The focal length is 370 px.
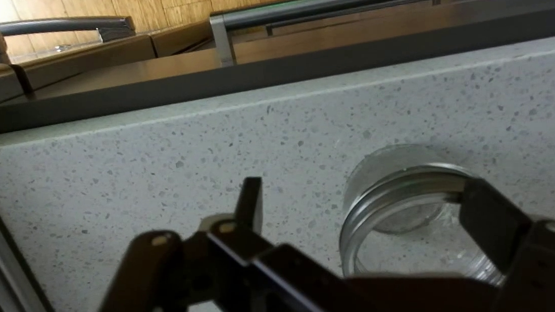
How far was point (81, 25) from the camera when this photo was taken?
59.2 centimetres

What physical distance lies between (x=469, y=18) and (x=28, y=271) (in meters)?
0.364

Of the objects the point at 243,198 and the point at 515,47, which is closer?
the point at 243,198

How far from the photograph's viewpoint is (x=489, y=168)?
0.234 meters

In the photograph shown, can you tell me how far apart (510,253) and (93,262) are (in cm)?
26.3

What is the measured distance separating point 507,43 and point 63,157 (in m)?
0.295

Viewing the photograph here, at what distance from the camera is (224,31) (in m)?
0.280

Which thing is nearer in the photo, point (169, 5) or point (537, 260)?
point (537, 260)

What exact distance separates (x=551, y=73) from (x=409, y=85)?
0.082m

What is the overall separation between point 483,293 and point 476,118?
16.2cm

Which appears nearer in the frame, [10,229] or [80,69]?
[10,229]

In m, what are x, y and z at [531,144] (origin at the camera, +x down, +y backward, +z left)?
(-0.007, -0.227, -0.159)

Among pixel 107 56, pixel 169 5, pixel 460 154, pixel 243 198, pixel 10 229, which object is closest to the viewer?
pixel 243 198

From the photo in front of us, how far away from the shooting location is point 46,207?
25.7 centimetres

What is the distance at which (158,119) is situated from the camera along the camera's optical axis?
231mm

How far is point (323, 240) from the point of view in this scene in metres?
0.261

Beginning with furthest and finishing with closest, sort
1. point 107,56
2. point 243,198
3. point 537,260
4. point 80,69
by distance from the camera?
1. point 107,56
2. point 80,69
3. point 243,198
4. point 537,260

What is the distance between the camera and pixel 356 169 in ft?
0.761

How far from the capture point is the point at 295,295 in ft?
0.266

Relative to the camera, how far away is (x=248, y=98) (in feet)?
0.767

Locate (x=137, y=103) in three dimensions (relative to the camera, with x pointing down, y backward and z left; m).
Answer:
(-0.036, -0.260, 0.097)

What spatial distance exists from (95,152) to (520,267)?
0.232 m

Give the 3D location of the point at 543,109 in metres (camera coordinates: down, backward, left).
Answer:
(-0.028, -0.219, -0.161)
